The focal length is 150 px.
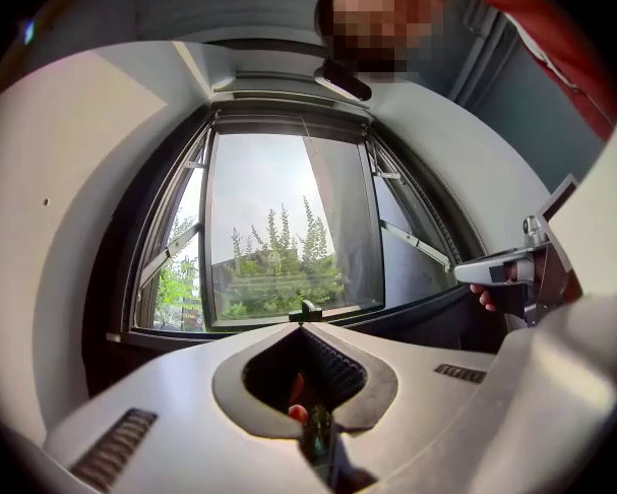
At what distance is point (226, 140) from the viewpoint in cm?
51.0

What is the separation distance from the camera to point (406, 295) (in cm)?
52.4

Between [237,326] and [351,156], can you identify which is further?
[351,156]

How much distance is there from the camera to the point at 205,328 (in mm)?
421

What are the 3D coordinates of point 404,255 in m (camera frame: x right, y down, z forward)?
(0.351, 0.032, 0.515)

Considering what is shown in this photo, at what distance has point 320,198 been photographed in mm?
593

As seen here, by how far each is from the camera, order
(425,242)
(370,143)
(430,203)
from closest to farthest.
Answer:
(430,203) < (425,242) < (370,143)

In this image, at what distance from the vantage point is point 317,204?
0.587 m

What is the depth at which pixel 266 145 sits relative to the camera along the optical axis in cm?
55.2

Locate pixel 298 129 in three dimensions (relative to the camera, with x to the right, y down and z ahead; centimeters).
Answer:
(-4.1, -50.8, 56.8)

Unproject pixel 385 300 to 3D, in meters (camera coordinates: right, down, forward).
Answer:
(0.325, 0.224, 0.591)

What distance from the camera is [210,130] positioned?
1.471ft

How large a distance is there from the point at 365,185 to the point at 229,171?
0.573m

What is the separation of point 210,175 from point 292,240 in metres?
0.389

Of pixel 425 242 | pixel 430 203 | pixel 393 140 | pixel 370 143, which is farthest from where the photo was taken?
pixel 370 143

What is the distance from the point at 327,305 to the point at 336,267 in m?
0.150

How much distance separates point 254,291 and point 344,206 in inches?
18.75

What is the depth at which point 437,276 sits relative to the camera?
0.386 m

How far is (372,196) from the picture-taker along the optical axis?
2.043 ft

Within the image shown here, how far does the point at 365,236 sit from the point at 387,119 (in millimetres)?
551

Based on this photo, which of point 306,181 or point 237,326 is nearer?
point 237,326

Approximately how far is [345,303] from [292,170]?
0.573 meters
